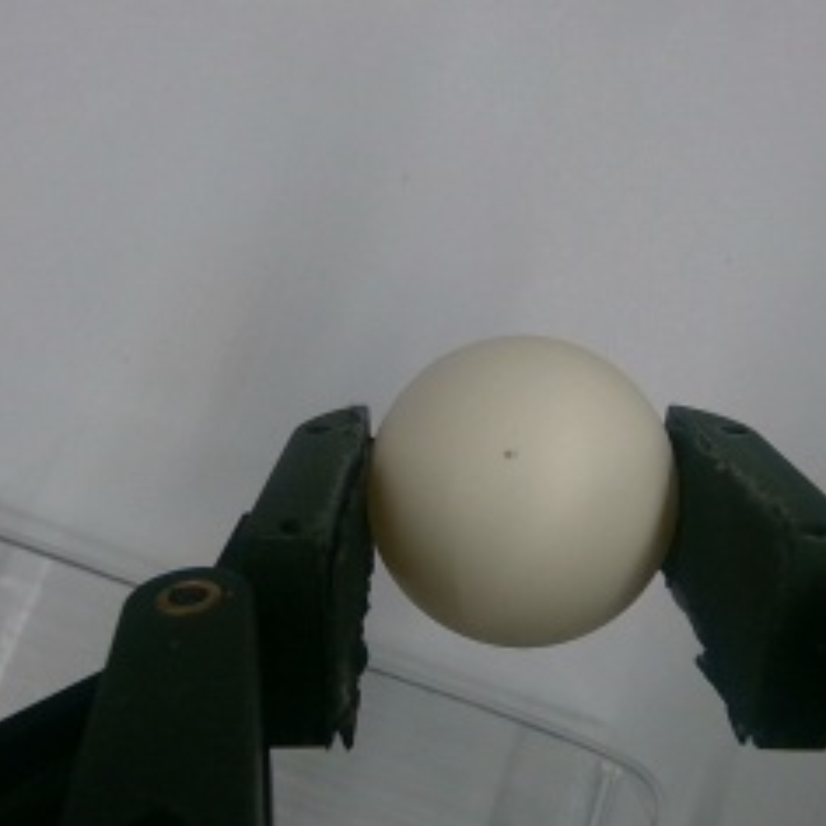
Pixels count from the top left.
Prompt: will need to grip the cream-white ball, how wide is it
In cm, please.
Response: It's about 3.3 cm across.

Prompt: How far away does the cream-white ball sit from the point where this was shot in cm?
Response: Close to 7.3 cm.

